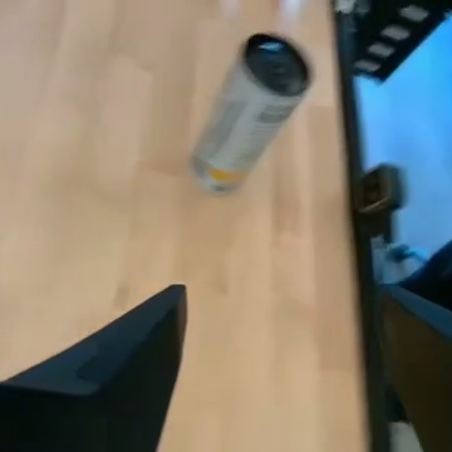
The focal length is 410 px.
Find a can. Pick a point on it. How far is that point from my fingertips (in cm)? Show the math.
Where the fingertips would meet: pixel (279, 301), depth ~ 11.0 cm
Can: pixel (268, 82), depth ~ 27.4 cm
Forward = object depth - fingertip depth = 27.4 - 11.0 = 16.4 cm
Right of the fingertips ~ 0.7 cm
Down from the fingertips ~ -11.9 cm
Total distance = sqrt(forward**2 + right**2 + down**2) = sqrt(16.4**2 + 0.7**2 + (-11.9)**2) = 20.3 cm
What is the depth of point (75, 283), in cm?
33.1
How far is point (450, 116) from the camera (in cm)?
197.0
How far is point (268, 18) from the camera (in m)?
0.531
